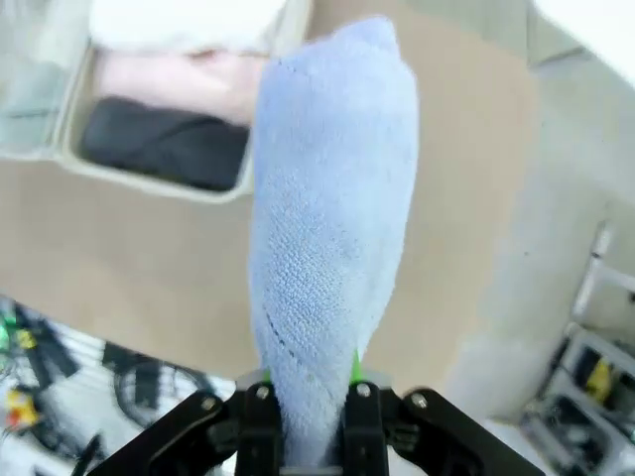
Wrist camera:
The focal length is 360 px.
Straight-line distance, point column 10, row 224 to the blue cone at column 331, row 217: 0.611m.
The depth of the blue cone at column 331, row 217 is 0.125m.
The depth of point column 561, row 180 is 1.435m.
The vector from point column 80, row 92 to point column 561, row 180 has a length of 1.817m.
